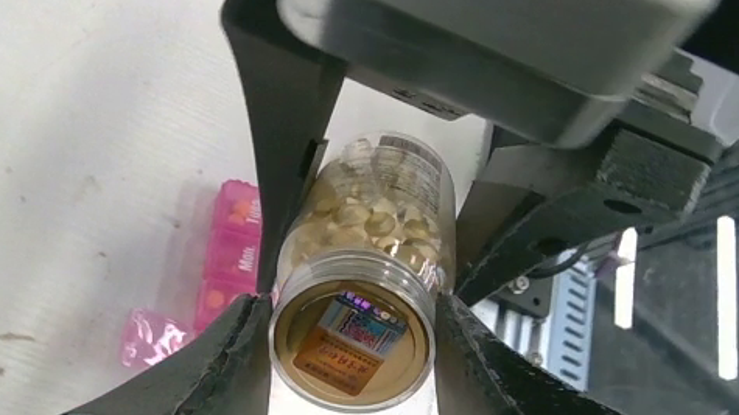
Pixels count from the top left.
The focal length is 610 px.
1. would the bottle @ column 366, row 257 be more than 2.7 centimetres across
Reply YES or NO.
YES.
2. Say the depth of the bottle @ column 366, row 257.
Approx. 14.6 centimetres.
